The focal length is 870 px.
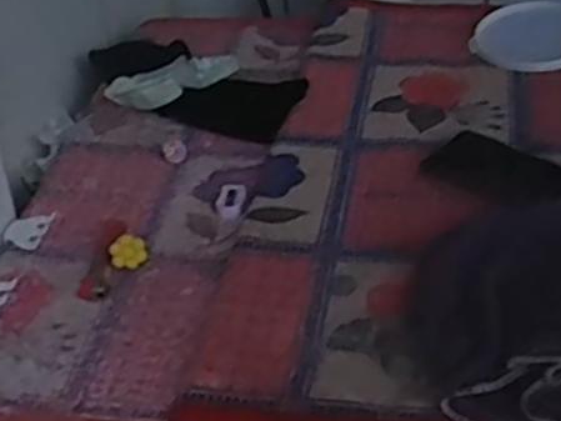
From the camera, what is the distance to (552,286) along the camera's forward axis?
57.7 cm

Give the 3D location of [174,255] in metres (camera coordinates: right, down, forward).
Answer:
(-0.084, 0.036, 0.697)

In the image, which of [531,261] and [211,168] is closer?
[531,261]

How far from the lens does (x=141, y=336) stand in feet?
2.059

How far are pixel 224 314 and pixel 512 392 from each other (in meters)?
0.211

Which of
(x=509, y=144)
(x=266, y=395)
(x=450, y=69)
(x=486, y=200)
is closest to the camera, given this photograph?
(x=266, y=395)

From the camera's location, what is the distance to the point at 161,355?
611 millimetres

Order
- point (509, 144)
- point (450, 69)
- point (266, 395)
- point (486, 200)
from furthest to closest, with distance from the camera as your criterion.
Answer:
point (450, 69) > point (509, 144) > point (486, 200) > point (266, 395)

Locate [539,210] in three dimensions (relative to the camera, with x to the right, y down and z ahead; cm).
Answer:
(19.2, 0.0, 63.7)

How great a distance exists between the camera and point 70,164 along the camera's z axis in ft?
2.715

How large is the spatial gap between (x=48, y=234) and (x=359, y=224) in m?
0.258

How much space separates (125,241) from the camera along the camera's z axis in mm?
678

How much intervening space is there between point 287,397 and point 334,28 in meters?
0.557

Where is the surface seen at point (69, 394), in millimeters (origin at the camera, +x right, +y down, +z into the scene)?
(-141, 123, 591)

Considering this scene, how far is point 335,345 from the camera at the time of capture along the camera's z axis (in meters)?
0.591

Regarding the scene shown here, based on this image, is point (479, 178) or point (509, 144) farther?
point (509, 144)

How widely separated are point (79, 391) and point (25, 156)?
1.135 feet

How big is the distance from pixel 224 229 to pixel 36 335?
169 mm

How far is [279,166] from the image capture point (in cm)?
77.0

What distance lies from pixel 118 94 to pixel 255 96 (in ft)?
0.450

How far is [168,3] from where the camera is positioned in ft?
4.305

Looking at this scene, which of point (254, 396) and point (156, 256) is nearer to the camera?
point (254, 396)

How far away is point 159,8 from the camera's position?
4.320 feet
